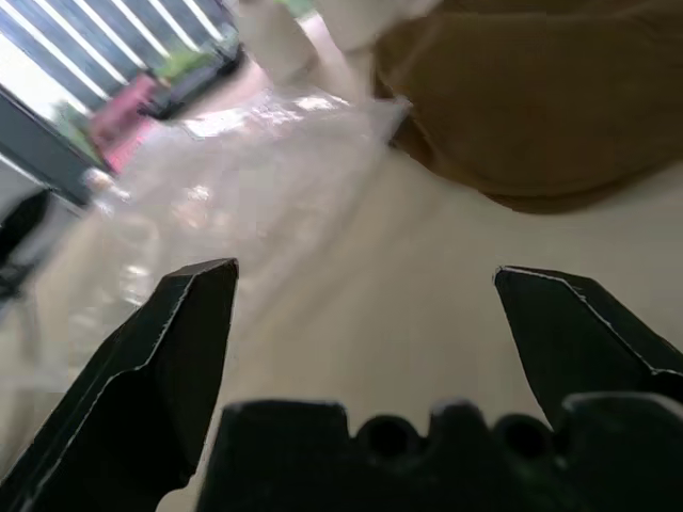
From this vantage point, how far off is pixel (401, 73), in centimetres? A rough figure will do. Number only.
24
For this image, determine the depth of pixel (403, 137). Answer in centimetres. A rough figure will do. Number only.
23
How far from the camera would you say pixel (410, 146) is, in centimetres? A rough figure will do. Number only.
22
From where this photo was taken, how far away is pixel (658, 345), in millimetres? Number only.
61
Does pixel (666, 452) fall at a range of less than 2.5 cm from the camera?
no
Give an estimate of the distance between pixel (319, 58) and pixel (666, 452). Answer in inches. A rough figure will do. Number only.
18
